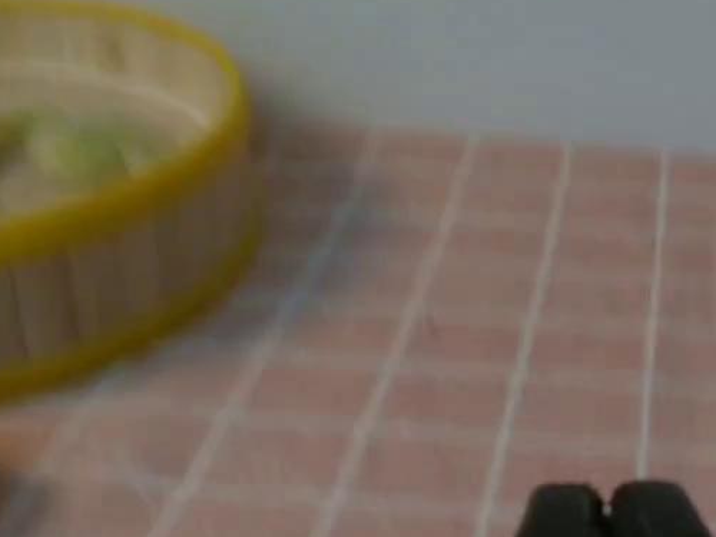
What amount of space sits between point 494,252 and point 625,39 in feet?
0.447

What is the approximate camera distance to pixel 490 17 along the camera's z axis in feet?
2.042

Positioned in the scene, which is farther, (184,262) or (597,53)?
(597,53)

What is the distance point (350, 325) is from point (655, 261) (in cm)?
13.4

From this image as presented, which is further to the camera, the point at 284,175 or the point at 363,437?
the point at 284,175

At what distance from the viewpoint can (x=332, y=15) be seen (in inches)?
25.28

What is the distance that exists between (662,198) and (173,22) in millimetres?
243

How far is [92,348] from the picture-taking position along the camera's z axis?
483 millimetres

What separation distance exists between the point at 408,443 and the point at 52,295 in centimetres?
13.1

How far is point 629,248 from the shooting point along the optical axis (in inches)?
21.75

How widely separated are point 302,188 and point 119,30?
119 millimetres

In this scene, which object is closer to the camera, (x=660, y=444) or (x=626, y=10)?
(x=660, y=444)

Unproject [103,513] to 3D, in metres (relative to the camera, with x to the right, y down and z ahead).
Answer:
(-0.077, 0.075, 0.420)

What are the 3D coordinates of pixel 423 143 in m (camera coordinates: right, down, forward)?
(0.032, -0.063, 0.653)

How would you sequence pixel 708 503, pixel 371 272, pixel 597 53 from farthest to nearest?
pixel 597 53
pixel 371 272
pixel 708 503

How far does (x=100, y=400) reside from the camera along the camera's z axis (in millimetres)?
474

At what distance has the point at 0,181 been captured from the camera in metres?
0.562

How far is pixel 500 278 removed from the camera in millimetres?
536

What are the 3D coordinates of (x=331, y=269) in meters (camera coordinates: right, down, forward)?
(-0.011, 0.001, 0.550)

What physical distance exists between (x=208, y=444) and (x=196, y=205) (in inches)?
3.86

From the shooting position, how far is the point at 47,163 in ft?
1.843

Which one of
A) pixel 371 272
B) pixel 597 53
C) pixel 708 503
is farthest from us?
pixel 597 53

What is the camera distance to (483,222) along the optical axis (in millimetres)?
580
